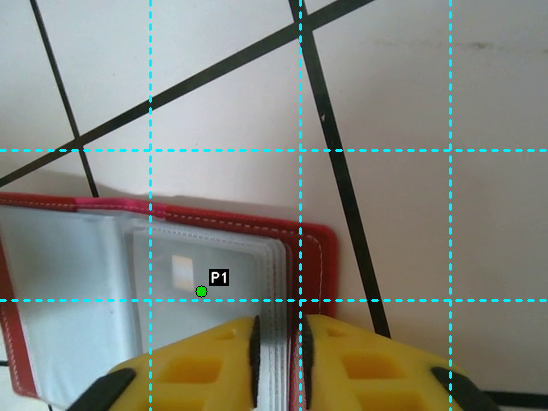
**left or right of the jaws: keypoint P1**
left

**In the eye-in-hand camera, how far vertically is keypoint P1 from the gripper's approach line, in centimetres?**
0.2cm up

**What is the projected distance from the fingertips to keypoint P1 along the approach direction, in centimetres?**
1.5cm

